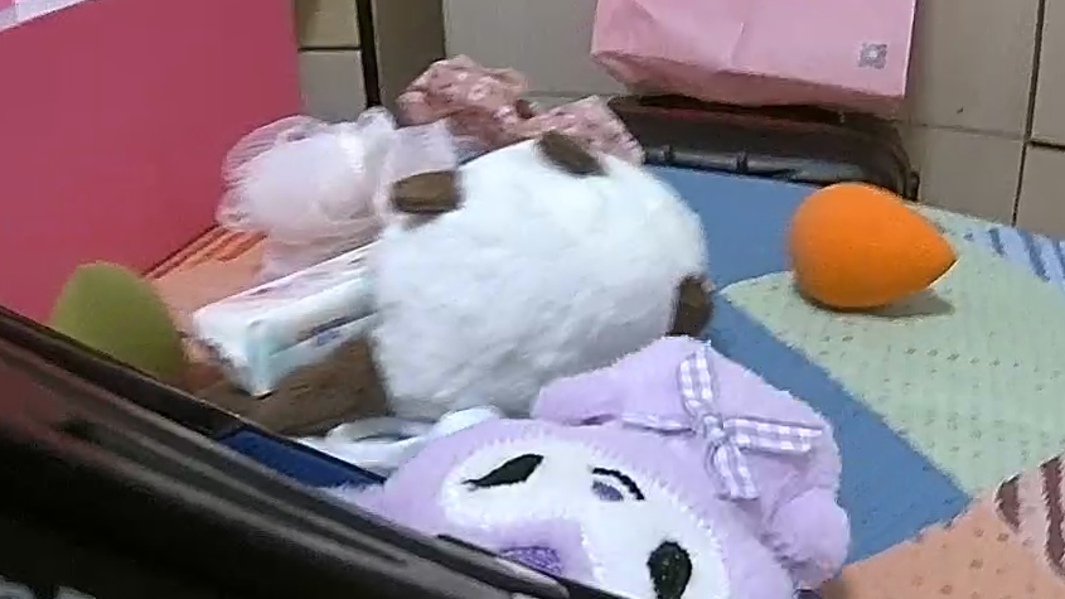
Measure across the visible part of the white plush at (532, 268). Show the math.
Real span ≈ 8.1 cm
Edge pixels: (377, 357), (669, 190)
Span in the image = √((669 − 377)² + (357 − 190)²) = 336 px
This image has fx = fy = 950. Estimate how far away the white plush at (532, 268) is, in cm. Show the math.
Depth = focal length × real span / span in the image = 950 × 8.1 / 336 = 22.9 cm
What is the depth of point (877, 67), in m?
0.819
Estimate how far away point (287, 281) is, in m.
0.269
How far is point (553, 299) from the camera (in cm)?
21.0
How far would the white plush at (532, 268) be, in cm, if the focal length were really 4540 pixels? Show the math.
Depth = focal length × real span / span in the image = 4540 × 8.1 / 336 = 109.4 cm
